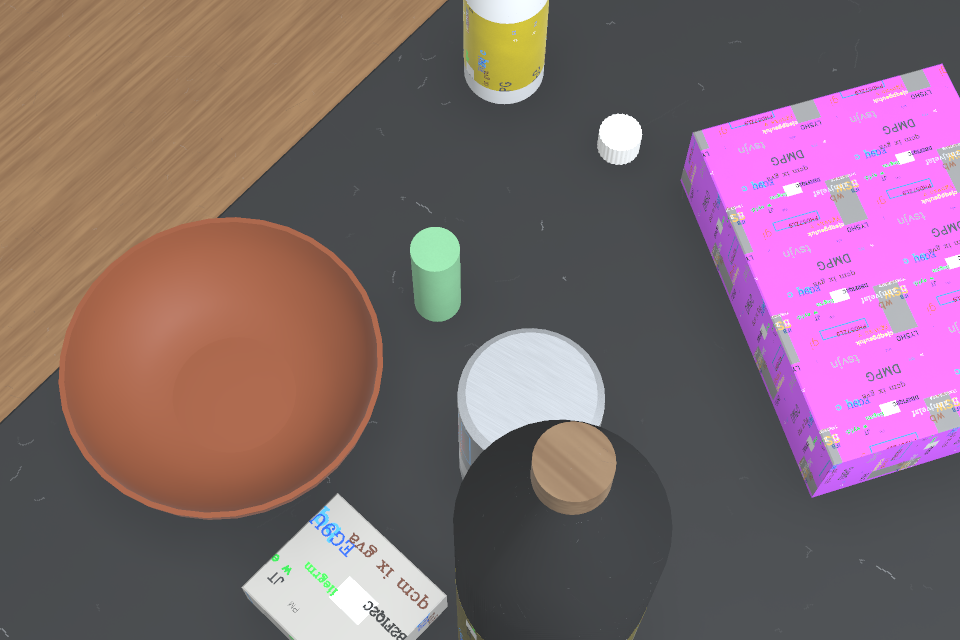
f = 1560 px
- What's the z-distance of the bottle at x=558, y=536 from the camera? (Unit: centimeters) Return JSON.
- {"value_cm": 57.6}
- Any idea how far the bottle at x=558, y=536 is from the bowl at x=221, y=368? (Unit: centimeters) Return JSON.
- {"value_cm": 37.1}
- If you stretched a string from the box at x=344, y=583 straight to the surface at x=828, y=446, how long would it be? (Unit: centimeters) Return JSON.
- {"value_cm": 26.5}
